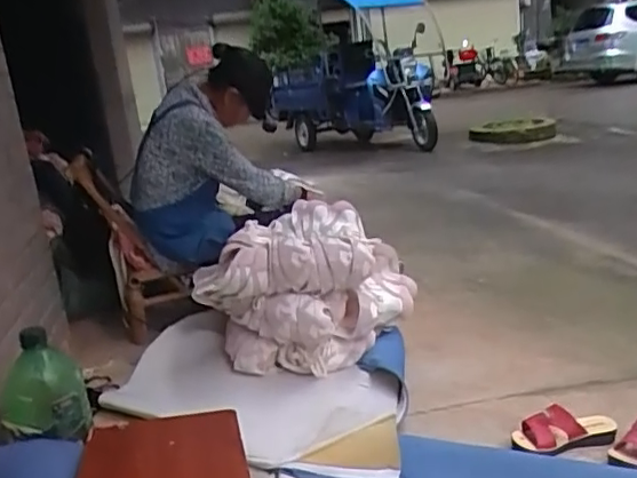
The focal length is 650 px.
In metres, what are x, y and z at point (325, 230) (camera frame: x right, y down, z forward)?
(0.018, -0.023, 1.714)

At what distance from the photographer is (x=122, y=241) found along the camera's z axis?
1.94 m

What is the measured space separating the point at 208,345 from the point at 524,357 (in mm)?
869

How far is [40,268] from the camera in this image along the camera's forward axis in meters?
1.69

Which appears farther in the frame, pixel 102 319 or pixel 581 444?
pixel 102 319

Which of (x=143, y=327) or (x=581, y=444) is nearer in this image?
(x=581, y=444)

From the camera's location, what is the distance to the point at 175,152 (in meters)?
1.86

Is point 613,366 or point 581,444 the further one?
point 613,366

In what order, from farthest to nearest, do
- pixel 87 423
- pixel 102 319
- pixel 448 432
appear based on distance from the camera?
pixel 102 319, pixel 448 432, pixel 87 423

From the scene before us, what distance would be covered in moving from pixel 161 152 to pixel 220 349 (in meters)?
0.59

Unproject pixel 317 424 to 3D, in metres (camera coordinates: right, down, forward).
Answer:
(-0.003, 0.420, 1.467)

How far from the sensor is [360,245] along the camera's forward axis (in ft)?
5.50

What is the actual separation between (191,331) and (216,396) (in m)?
0.31

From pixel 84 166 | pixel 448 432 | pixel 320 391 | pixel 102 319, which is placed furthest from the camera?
pixel 102 319

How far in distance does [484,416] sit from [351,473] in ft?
1.21

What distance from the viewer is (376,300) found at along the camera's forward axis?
5.520ft

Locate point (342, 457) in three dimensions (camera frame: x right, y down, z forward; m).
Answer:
(0.050, 0.458, 1.356)

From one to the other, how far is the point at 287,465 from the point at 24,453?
0.52m

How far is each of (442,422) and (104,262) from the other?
1.15 metres

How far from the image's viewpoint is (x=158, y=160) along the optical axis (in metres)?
1.80

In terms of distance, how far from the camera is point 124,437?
3.321ft

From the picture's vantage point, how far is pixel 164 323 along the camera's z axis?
2023 mm

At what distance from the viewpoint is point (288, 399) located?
1614 millimetres
